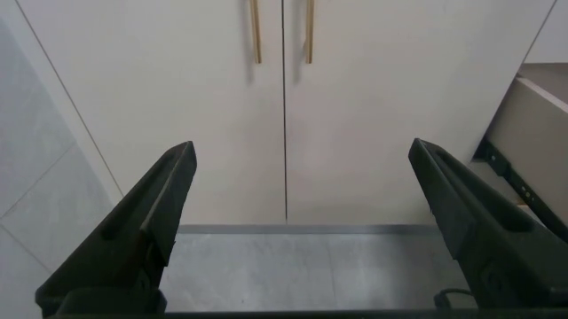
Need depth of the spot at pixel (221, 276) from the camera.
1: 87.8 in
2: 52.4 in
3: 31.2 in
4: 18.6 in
3
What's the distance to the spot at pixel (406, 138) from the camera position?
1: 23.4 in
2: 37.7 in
1
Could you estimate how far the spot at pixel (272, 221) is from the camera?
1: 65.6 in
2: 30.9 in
2
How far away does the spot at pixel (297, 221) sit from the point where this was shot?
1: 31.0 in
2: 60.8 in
1
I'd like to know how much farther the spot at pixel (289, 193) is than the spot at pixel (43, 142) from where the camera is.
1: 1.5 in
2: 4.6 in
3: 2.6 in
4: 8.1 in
4
